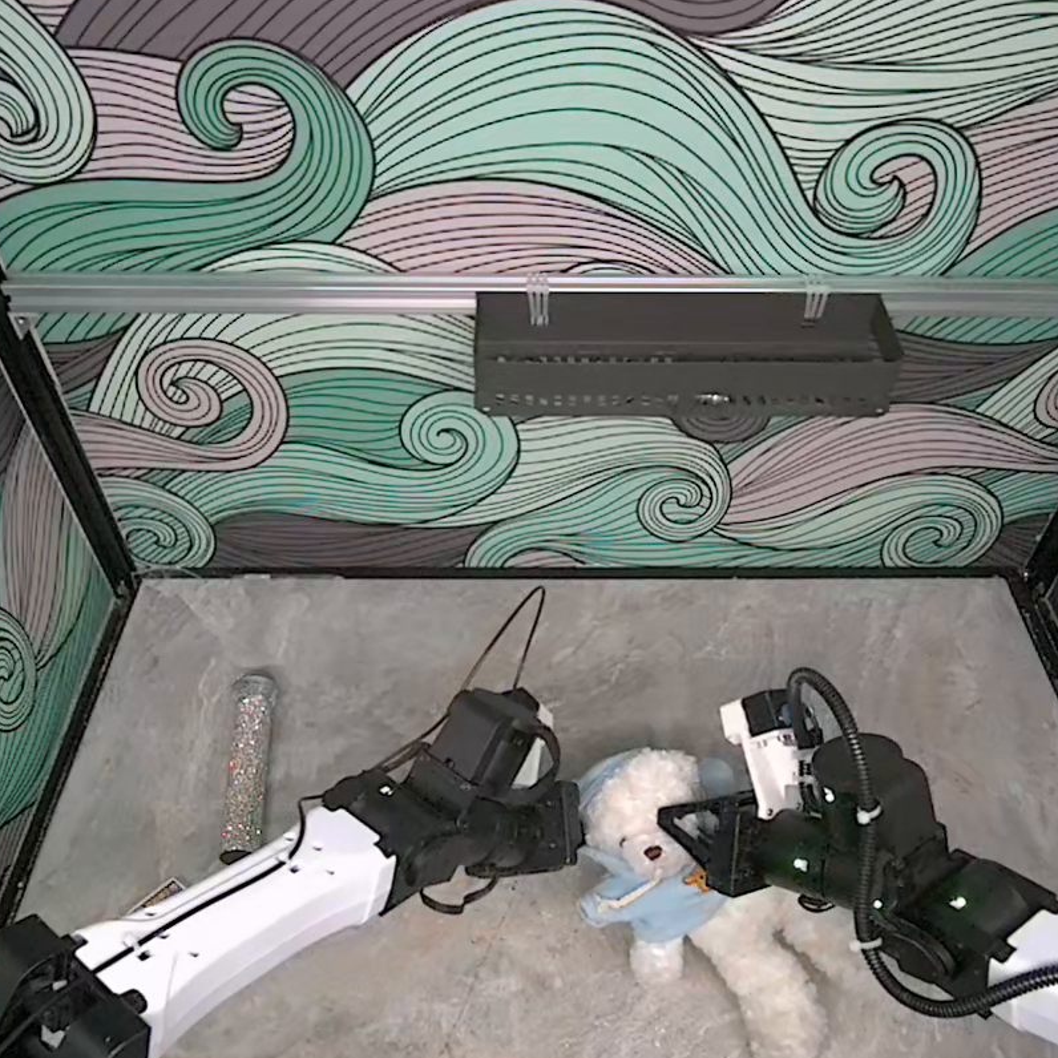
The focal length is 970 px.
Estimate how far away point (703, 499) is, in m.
1.206
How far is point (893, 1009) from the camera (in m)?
0.878
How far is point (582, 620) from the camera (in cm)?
119.1
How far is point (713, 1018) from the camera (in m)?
0.871
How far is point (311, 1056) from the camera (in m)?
0.855
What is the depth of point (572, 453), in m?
1.136
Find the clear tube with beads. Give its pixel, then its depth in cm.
(251, 695), 105.5 cm
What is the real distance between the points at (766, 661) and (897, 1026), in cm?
42.5
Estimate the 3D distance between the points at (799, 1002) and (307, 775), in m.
0.546
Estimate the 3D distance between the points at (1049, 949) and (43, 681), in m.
1.024
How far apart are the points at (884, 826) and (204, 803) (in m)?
0.713
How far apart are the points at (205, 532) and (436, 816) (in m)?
0.766
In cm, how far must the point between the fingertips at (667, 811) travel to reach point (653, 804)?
2.0
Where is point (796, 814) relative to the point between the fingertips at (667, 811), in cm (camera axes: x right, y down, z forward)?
8.1, -1.3, -9.1
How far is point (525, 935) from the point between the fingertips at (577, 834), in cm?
14.9
